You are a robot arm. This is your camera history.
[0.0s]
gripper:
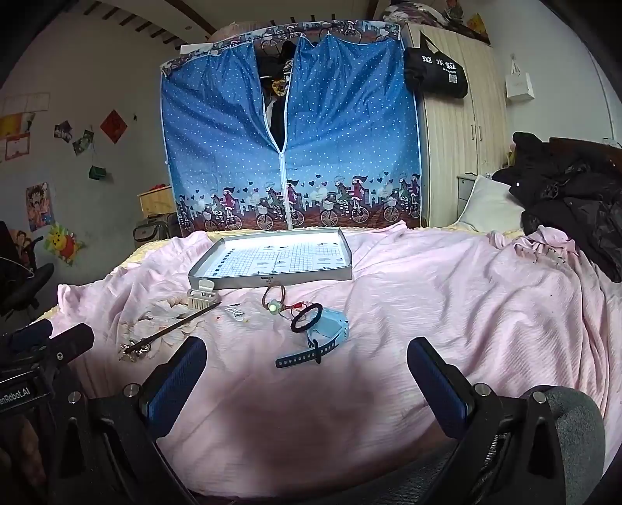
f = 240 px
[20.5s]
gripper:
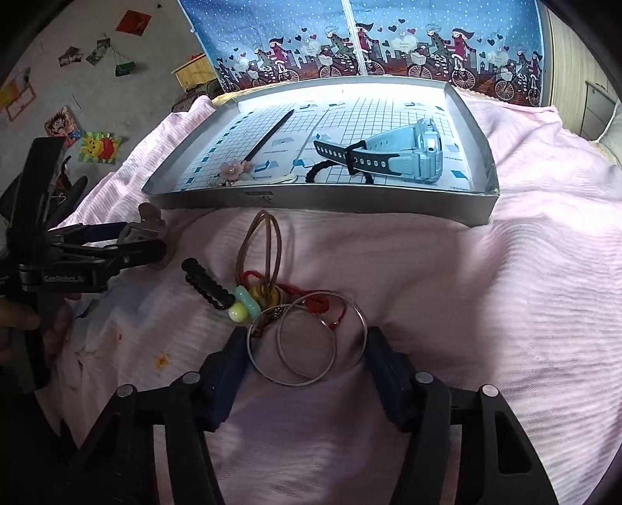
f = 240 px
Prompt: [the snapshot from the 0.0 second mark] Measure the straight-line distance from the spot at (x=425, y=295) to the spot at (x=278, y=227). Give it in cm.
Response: 108.7 centimetres

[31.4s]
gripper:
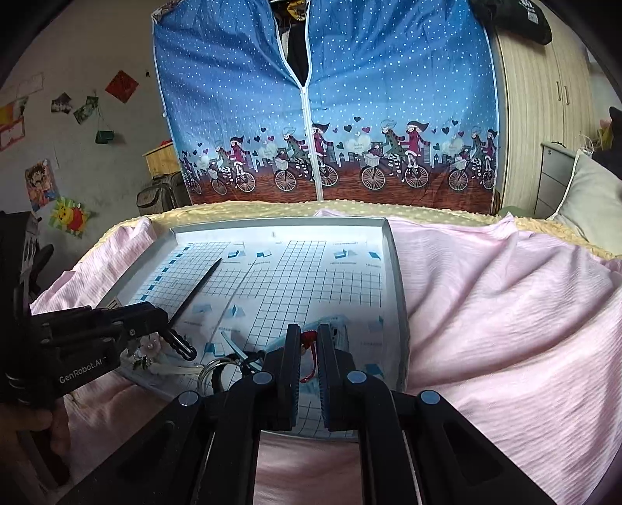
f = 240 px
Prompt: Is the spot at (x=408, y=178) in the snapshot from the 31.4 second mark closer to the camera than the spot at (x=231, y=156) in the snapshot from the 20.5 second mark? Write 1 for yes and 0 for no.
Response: 0

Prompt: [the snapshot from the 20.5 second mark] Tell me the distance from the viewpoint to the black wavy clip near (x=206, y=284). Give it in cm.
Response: 13.6 centimetres

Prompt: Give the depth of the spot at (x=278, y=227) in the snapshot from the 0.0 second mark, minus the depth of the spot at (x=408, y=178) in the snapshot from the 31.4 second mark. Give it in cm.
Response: 55.1 centimetres

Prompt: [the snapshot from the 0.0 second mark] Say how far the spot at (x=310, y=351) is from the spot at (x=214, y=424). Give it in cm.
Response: 13.8 centimetres

